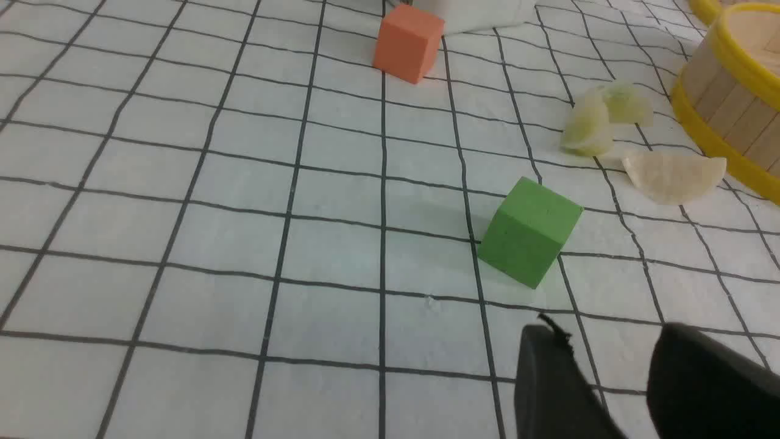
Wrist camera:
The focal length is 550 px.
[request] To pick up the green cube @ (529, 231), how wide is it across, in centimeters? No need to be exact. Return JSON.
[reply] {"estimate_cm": 3}
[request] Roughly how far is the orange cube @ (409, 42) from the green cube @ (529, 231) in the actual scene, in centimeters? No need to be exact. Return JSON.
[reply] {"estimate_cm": 18}
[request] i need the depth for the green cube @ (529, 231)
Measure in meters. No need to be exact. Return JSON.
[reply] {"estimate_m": 0.26}
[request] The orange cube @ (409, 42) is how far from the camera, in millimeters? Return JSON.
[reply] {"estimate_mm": 372}
